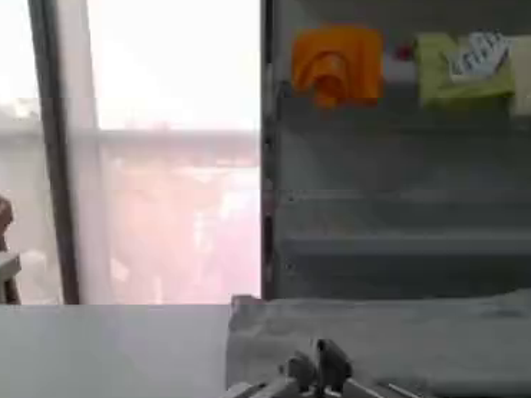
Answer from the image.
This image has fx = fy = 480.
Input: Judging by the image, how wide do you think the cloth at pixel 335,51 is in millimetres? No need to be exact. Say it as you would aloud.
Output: One hundred seventy-nine millimetres
